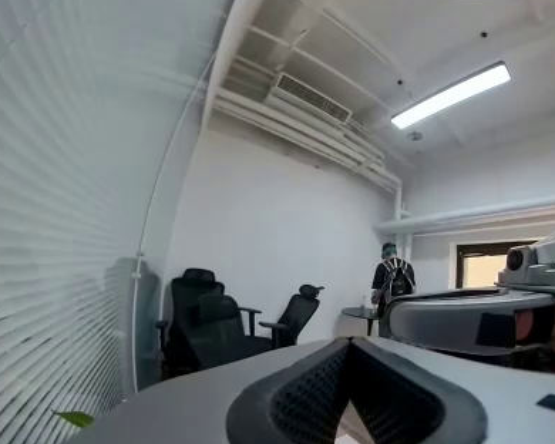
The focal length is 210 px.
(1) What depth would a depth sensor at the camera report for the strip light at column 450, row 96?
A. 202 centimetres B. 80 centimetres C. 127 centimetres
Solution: C.
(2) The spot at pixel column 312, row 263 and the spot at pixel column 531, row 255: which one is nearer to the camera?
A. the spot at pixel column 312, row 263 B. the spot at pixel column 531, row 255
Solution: B.
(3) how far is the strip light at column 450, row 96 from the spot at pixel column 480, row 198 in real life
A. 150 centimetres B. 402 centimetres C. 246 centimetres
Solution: A.
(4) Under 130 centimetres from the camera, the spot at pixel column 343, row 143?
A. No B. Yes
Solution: A.
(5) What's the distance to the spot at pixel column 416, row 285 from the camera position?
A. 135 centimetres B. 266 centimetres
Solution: B.
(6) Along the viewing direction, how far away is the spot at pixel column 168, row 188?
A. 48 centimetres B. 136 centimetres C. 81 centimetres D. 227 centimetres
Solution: B.
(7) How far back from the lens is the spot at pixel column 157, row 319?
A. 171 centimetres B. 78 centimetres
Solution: A.
